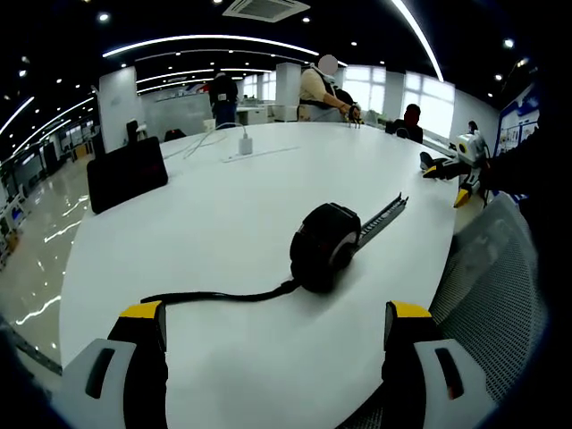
the depth at the case at column 324, row 245 (centimetres)? Reply in plain English.
=> Maybe 16.6 cm.
Tell me if the surface at column 273, row 264 is nearer to the camera than 50 cm.
=> yes
I want the one farther from the camera, the surface at column 394, row 153 or the surface at column 396, row 287. Reply in plain English.
=> That would be the surface at column 394, row 153.
What distance is the surface at column 315, row 103 from the camera at (centimetres)? Reply in plain English.
=> The surface at column 315, row 103 sits about 140.2 cm away.
Between the surface at column 381, row 267 and the surface at column 270, row 233, which is nearer the lens? Reply in plain English.
=> The surface at column 381, row 267 is nearer the lens.
I'd like the distance from the camera to the surface at column 383, row 118. Use centimetres. Reply in plain English.
=> 377.2 cm or so.
What's the length of the vector from the case at column 324, row 245 to the surface at column 396, row 287 (centimetres)? Reply in plain English.
=> About 13.4 cm.
I'd like to know the distance between the surface at column 383, row 118 and the surface at column 270, row 233. Use centimetres. Reply in plain English.
=> They're about 501.5 cm apart.
